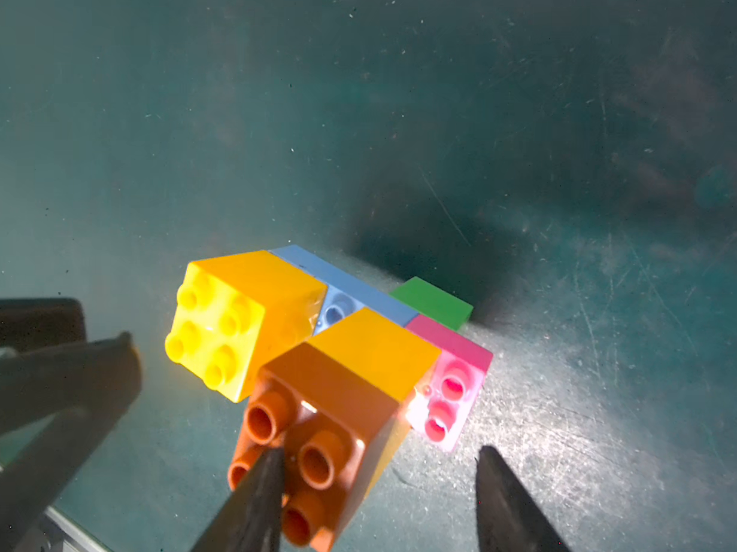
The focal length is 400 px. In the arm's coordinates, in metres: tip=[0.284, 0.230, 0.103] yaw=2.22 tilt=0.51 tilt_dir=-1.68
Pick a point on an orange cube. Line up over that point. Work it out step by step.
Orange cube: pixel (333, 390)
Where the gripper would land: (369, 475)
Gap right in the image ~ -0.006 m
Gap up in the image ~ 0.021 m
Image right, in the arm's axes = (cos(yaw), sin(yaw)) = (cos(2.22), sin(2.22)) = (-0.605, 0.797)
Image up, in the arm's axes = (-sin(yaw), cos(yaw)) = (-0.797, -0.605)
Move = gap right * image right + gap up * image up = -0.006 * (-0.605, 0.797) + 0.021 * (-0.797, -0.605) = (-0.013, -0.017) m
Goal = tip + move = (0.284, 0.230) + (-0.013, -0.017) = (0.271, 0.213) m
Length of the move = sqrt((-0.013)**2 + (-0.017)**2) = 0.021 m
Lined up to begin with (within 0.02 m)? 0.021 >= 0.02, so no
